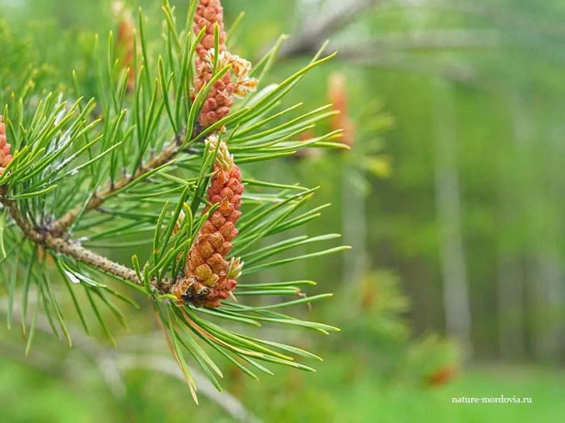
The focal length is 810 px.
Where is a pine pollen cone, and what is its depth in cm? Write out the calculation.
Location: (214, 239)
Opposite edges: (202, 304), (224, 143)
Size in the image = √((224 − 202)² + (304 − 143)²) = 162 px
True size ≈ 3.7 cm
Distance from the camera = focal length × true size ÷ size in the image = 810 × 3.7 ÷ 162 = 18.5 cm
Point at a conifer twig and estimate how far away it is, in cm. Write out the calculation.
Location: (114, 188)
Opposite edges: (51, 231), (178, 145)
Size in the image = √((178 − 51)² + (231 − 145)²) = 153 px
True size ≈ 3.9 cm
Distance from the camera = focal length × true size ÷ size in the image = 810 × 3.9 ÷ 153 = 20.6 cm
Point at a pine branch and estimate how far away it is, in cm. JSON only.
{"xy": [75, 246], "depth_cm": 19.9}
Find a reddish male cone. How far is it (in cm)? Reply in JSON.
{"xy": [208, 49], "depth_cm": 19.4}
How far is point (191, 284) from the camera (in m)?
0.183
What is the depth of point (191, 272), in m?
0.185
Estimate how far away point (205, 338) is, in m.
0.186
